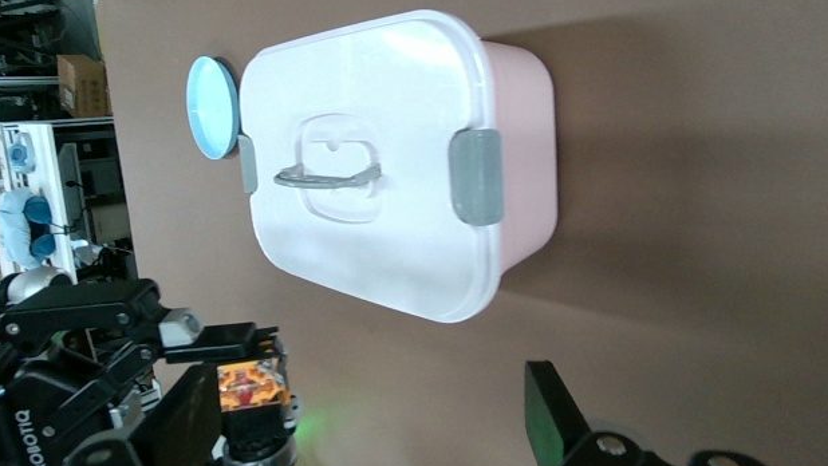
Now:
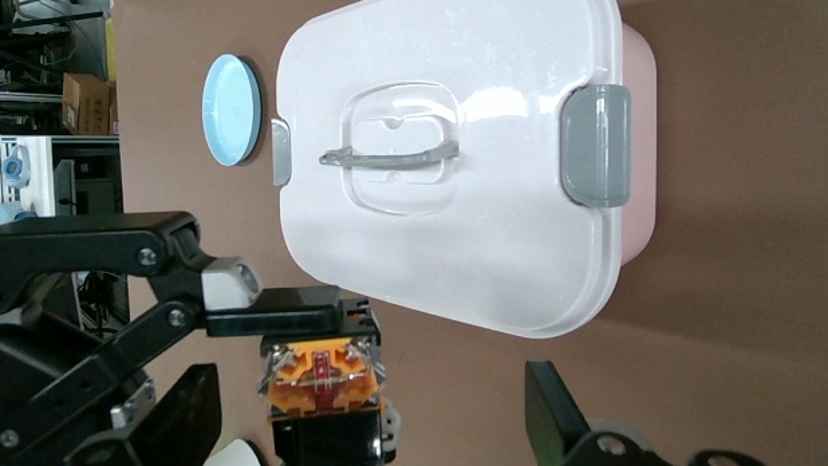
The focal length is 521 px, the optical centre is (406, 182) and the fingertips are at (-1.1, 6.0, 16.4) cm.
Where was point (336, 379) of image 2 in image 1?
[251, 385]
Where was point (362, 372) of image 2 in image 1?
[268, 380]
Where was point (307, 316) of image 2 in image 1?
[228, 349]
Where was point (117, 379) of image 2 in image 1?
[112, 393]
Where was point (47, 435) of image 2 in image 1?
[72, 428]
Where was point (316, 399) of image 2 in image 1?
[239, 398]
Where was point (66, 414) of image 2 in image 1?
[82, 415]
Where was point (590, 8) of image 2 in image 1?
[465, 66]
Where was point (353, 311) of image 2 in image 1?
[264, 339]
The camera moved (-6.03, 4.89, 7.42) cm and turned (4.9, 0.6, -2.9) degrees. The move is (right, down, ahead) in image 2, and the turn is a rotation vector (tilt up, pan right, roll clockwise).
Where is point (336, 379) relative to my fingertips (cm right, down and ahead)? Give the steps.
Match in image 1: (251, 385)
Lens distortion: small
Corrected for the turn = (251, 385) rotated by (-4.9, -0.6, 2.9) degrees = (227, 430)
Disparity in x = 227 - 336 = -109 px
Pixels from centre = 227 - 406 = -179 px
Depth = (focal length · move right - pixels from centre · move ahead) / disparity = (521 · (-6.03) - (-179) · 7.42) / (-109) = (-3141.63 - (-1328.18)) / (-109) = -1813.45 / (-109) = 16.6 cm
Right of the camera = (x - centre x) · depth / focal length = (336 - 406) · 16.6 / 521 = -2.2 cm
Down from the camera = (y - centre y) · depth / focal length = (379 - 182) · 16.6 / 521 = 6.3 cm
Offset = (right, down, depth) - fingertips = (-2.2, 6.3, 16.6) - (-1.1, 6.0, 16.4) = (-1.1, 0.3, 0.2) cm
Between the fingers? yes
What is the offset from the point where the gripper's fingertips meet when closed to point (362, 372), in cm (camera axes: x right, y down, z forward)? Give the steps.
Match in image 1: (268, 380)
Lens distortion: small
Corrected for the turn = (268, 380) rotated by (-4.9, -0.6, 2.9) degrees = (246, 426)
Disparity in x = 246 - 362 = -116 px
Pixels from centre = 246 - 406 = -160 px
Depth = (focal length · move right - pixels from centre · move ahead) / disparity = (521 · (-6.03) - (-160) · 7.42) / (-116) = (-3141.63 - (-1187.2)) / (-116) = -1954.43 / (-116) = 16.8 cm
Right of the camera = (x - centre x) · depth / focal length = (362 - 406) · 16.8 / 521 = -1.4 cm
Down from the camera = (y - centre y) · depth / focal length = (372 - 182) · 16.8 / 521 = 6.1 cm
Offset = (right, down, depth) - fingertips = (-1.4, 6.1, 16.8) - (-1.1, 6.0, 16.4) = (-0.3, 0.1, 0.4) cm
Between the fingers? yes
